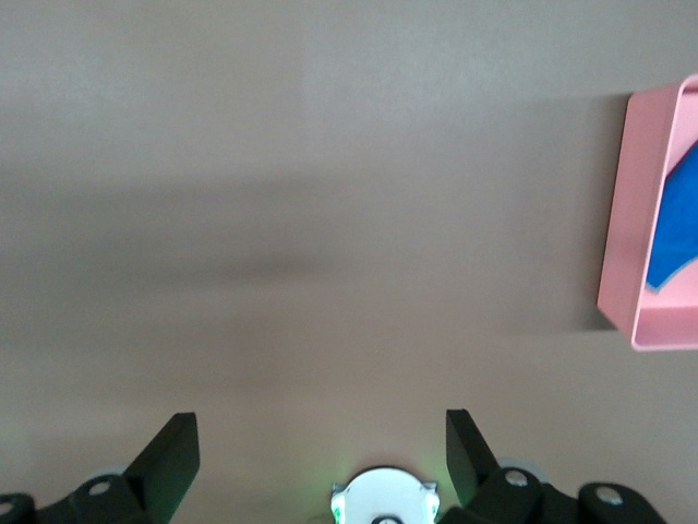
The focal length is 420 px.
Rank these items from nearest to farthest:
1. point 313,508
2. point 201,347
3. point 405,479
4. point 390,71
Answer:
1. point 390,71
2. point 201,347
3. point 405,479
4. point 313,508

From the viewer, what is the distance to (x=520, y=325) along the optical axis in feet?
2.083

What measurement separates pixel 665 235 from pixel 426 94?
0.380 meters

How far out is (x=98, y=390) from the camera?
0.691 m

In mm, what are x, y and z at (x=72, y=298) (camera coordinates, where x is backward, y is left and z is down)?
(-639, 426, 53)

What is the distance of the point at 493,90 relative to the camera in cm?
53.2

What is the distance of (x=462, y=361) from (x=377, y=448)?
215 mm

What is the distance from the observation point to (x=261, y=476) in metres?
0.742

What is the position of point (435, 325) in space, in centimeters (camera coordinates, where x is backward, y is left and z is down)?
(-63.7, -12.7, 9.4)

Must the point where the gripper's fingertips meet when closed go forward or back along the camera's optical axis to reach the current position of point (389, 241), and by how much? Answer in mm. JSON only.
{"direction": "forward", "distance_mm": 434}

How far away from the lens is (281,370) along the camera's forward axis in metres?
0.671

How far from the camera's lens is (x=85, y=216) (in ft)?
1.958

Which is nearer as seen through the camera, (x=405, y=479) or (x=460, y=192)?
(x=460, y=192)

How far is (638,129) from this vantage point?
0.510 metres

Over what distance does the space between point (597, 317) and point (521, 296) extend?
4.84 inches

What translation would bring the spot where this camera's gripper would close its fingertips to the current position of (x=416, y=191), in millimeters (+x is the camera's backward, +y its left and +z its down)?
(-412, -99, -158)

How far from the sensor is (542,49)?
0.516 metres

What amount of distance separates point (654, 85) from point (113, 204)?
0.734 meters

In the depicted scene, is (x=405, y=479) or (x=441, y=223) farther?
(x=405, y=479)

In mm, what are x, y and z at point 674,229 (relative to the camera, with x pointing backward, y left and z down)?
(-569, -440, -46)

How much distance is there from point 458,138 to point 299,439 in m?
0.541

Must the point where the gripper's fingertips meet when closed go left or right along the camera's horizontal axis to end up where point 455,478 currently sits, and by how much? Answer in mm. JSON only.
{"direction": "right", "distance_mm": 44}

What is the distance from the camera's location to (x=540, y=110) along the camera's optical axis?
0.538 meters

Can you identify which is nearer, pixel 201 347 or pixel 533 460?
pixel 201 347

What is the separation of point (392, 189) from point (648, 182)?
0.306 meters

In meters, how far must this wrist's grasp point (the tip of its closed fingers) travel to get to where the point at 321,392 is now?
0.541

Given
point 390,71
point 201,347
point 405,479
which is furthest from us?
point 405,479
